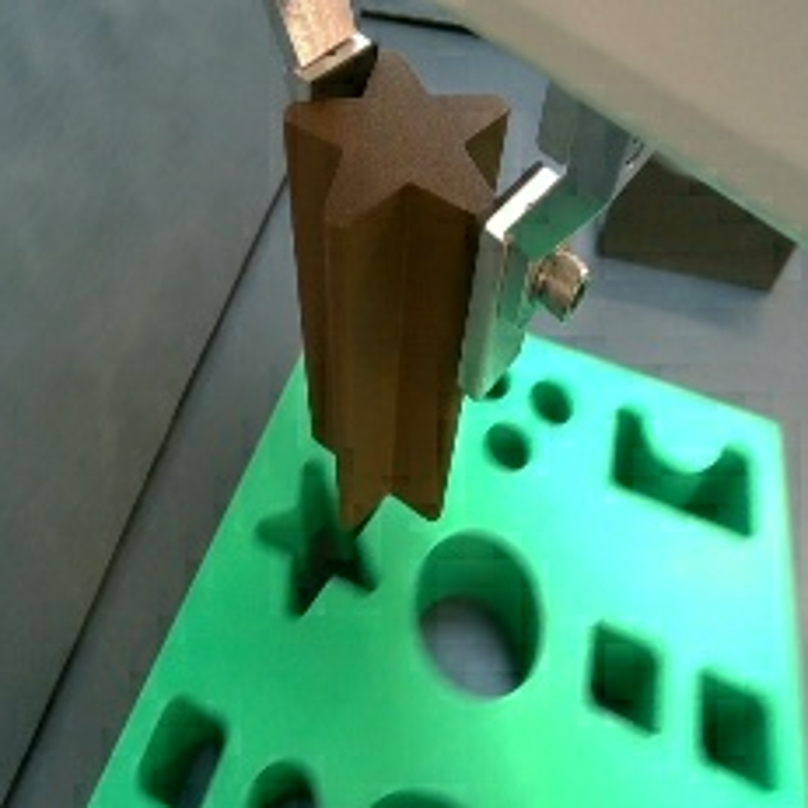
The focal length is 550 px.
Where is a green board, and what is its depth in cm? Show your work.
Location: (624, 540)
Endpoints: (194, 589), (792, 589)
Size in the image = 792 - 194 = 598 px
Real size ≈ 24.2 cm
Distance from the camera = focal length · real size / size in the image = 550 · 24.2 / 598 = 22.3 cm
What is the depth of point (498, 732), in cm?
19.5
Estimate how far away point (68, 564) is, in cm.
26.1
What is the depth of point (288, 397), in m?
0.268
